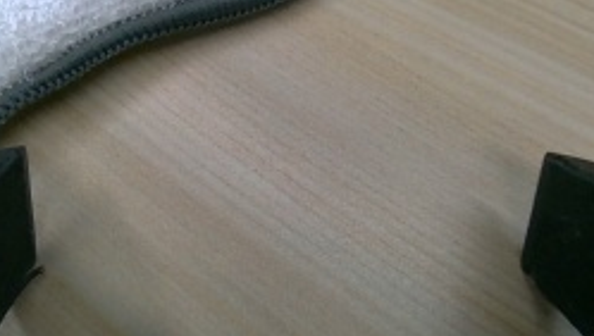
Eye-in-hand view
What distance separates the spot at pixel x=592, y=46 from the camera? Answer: I'd estimate 0.129 metres.
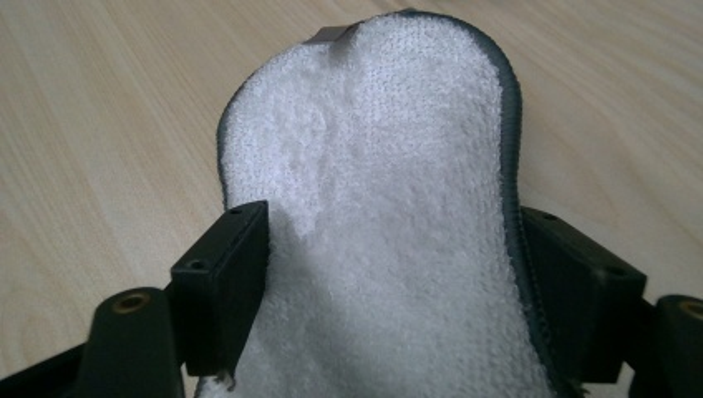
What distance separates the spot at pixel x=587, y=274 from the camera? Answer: I'd estimate 0.067 metres.
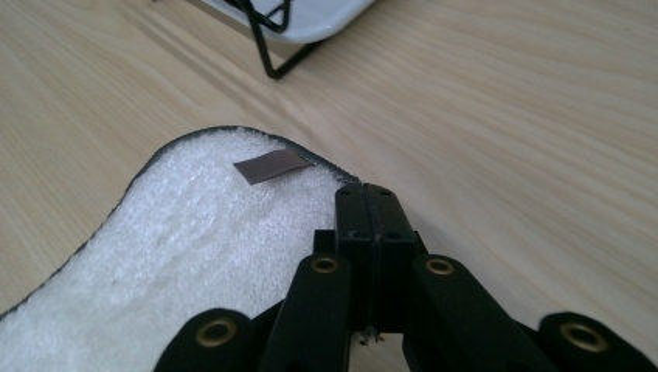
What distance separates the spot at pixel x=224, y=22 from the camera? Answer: I'd estimate 0.184 metres.
